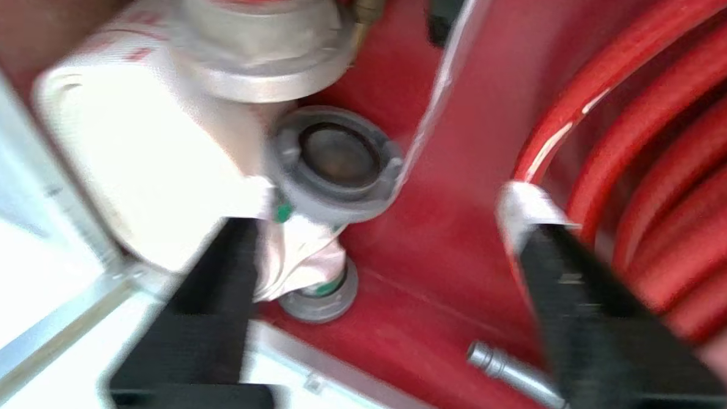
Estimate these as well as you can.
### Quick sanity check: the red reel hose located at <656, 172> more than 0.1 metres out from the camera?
yes

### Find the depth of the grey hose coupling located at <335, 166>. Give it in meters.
0.299 metres

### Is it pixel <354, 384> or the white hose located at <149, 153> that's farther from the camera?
pixel <354, 384>

